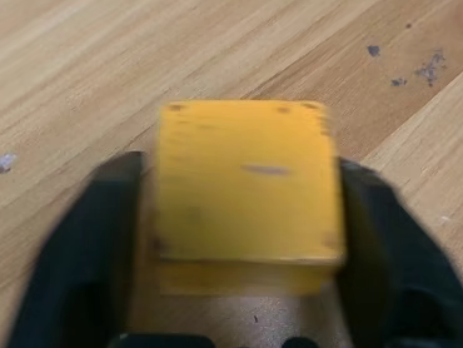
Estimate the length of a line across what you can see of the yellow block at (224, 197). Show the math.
True span ≈ 4.0 cm
Opposite edges: (155, 197), (340, 197)
Span in the image = 340 − 155 = 185 px
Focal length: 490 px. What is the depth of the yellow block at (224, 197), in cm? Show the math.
Distance = focal length × true span / span in the image = 490 × 4.0 / 185 = 10.6 cm
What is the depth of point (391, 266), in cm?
8.0
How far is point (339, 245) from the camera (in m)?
0.100
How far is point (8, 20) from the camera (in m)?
0.175
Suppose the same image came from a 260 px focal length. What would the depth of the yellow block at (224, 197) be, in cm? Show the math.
Distance = focal length × true span / span in the image = 260 × 4.0 / 185 = 5.6 cm
